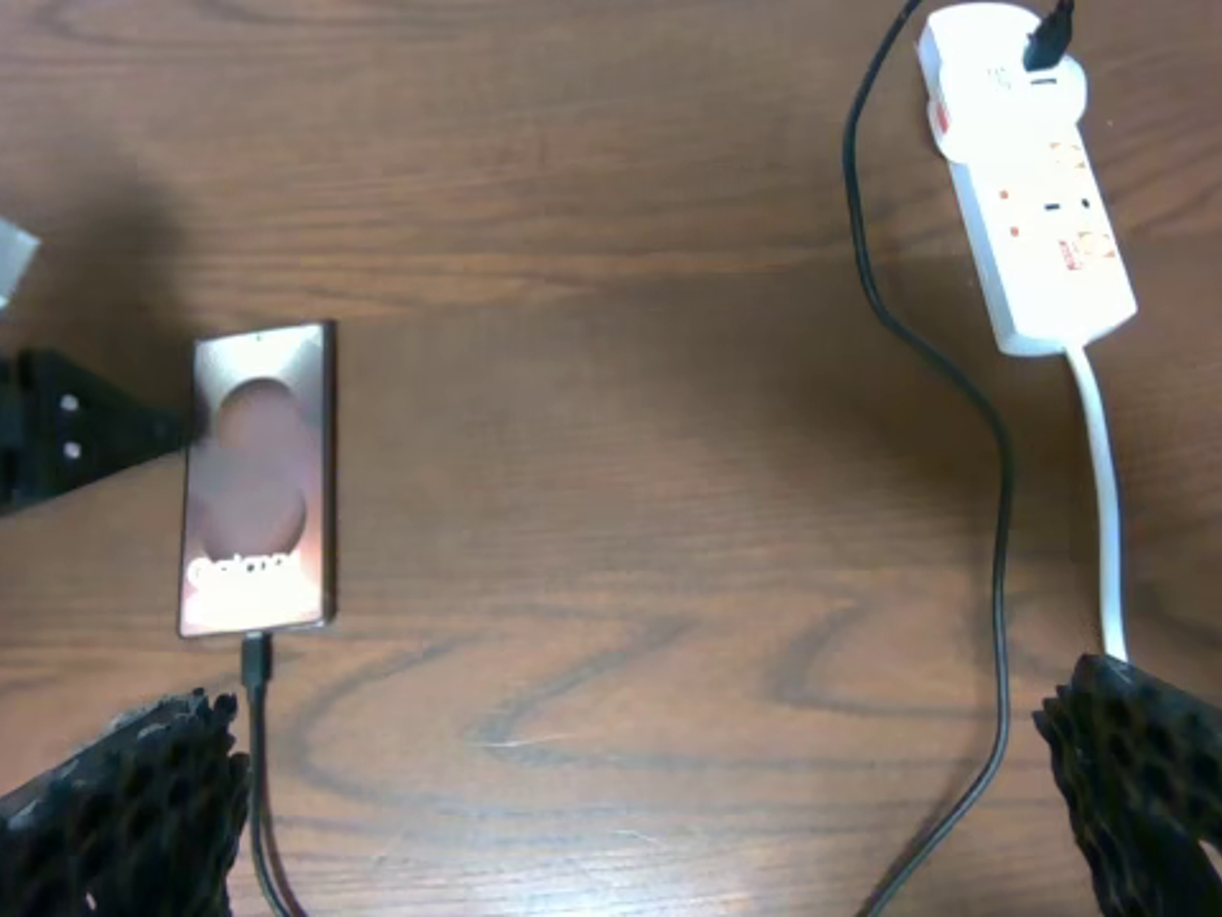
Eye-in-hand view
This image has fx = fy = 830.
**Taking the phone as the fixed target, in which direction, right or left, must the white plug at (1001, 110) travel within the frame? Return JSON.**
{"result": "left"}

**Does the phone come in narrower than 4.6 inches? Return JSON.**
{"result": true}

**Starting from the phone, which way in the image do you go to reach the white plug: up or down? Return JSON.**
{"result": "up"}

